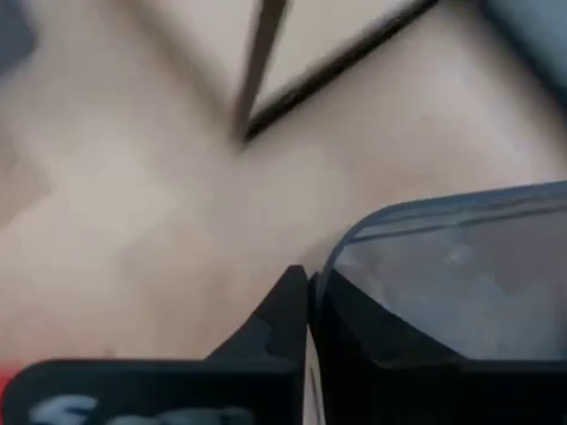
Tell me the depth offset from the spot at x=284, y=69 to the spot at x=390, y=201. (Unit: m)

0.049 meters

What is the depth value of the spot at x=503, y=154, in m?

0.293 meters

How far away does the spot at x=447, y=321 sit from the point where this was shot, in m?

0.171 meters

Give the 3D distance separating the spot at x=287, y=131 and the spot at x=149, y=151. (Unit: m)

0.090 meters

